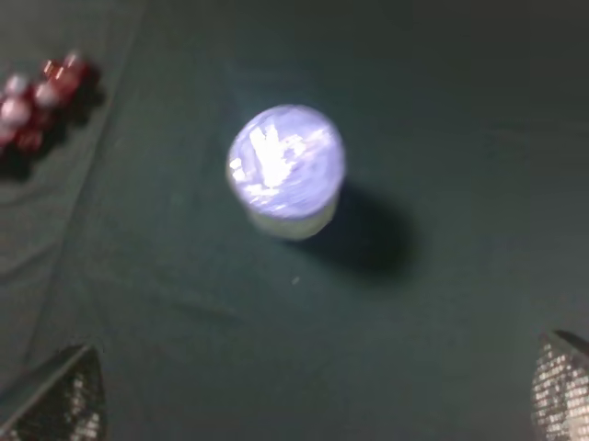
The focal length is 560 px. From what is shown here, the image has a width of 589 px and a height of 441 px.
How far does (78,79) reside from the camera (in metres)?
0.426

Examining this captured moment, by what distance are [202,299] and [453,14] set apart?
0.977 feet

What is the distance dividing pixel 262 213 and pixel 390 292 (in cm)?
14.7

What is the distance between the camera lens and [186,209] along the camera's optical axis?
422mm

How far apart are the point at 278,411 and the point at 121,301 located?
138 mm

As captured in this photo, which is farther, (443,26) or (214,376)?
(443,26)

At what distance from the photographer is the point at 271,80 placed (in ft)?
1.444

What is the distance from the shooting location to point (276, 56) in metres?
0.444

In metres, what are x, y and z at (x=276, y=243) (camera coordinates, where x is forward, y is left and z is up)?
(0.418, 0.015, -0.016)

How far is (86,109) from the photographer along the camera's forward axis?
1.423ft

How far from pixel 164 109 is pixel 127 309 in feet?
0.505

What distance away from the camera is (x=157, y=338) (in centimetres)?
40.7

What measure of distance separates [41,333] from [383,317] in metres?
0.246

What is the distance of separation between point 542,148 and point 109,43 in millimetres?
344

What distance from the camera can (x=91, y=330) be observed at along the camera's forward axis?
40.7 cm

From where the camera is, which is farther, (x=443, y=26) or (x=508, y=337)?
(x=443, y=26)

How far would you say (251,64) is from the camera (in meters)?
0.442

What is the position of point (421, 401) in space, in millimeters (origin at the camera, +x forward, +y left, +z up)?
(400, -89, -128)

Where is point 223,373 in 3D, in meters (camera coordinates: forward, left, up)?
(0.403, 0.052, -0.109)

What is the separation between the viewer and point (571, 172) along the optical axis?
428 millimetres
